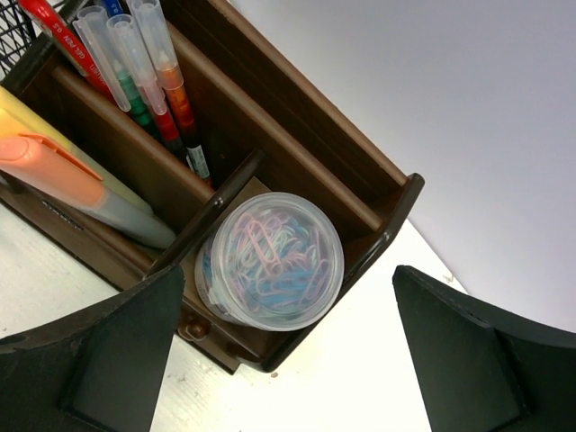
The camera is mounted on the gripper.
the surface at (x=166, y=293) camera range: 13 centimeters
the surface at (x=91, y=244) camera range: 23 centimeters
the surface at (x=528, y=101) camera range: 23 centimeters
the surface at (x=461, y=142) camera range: 28 centimeters
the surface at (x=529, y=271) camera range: 32 centimeters
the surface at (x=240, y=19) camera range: 18 centimeters
